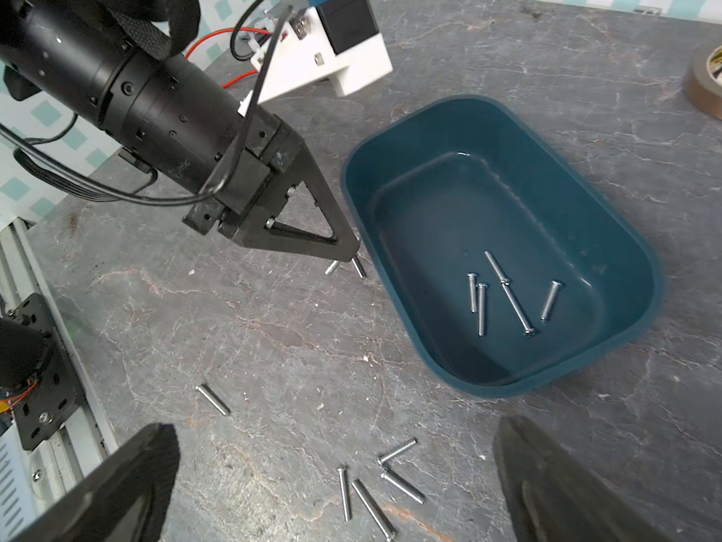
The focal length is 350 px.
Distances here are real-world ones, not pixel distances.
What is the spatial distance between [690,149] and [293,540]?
1.527 ft

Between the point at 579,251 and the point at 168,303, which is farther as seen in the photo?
the point at 168,303

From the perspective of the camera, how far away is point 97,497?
0.226 feet

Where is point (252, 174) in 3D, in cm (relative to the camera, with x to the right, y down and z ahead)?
(-6.0, -5.0, 18.6)

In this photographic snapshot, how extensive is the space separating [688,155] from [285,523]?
459 mm

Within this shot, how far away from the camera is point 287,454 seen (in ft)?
0.99

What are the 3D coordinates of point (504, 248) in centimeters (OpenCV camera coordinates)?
(13.2, -2.1, 33.4)

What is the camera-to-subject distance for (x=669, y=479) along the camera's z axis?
246 millimetres

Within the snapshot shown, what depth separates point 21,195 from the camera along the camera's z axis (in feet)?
1.80

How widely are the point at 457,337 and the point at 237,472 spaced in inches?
8.58

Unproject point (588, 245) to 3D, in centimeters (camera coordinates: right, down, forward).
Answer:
(18.0, -2.0, 29.2)

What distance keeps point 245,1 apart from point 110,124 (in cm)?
66.7

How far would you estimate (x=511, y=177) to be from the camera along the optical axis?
351mm

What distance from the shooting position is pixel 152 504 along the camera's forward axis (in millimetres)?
87

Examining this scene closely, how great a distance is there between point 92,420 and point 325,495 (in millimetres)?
271

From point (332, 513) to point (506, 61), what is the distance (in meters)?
0.50

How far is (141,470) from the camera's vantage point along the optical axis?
8.2cm

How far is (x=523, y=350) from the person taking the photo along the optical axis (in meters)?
0.29

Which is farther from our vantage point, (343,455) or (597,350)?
(343,455)

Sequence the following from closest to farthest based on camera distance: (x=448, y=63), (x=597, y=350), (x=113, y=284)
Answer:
(x=597, y=350) < (x=113, y=284) < (x=448, y=63)

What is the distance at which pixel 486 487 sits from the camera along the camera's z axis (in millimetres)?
264

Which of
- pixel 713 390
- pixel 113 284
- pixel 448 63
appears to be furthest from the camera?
pixel 448 63

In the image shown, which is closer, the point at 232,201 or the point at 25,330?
the point at 232,201
